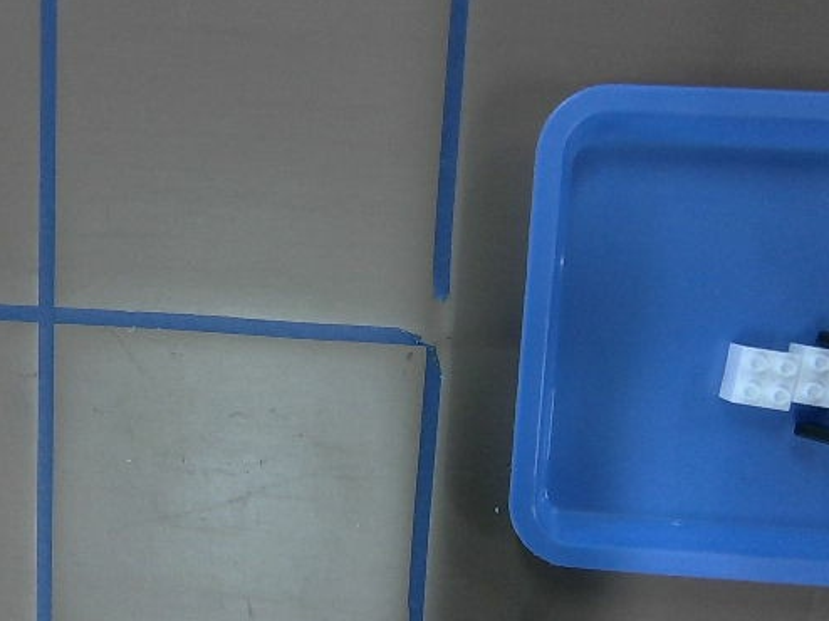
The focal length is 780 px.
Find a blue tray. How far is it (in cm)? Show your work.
Position in the image: (705, 219)
Endpoints: (695, 574), (716, 90)
Size in pixels = sqrt((716 - 695)^2 + (574 - 90)^2) = 484 px
Real size ≈ 26.4 cm
Distance = focal length * real size / size in pixels = 780 * 26.4 / 484 = 42.5 cm
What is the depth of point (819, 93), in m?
0.397
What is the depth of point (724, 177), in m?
0.439
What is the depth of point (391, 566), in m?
0.486
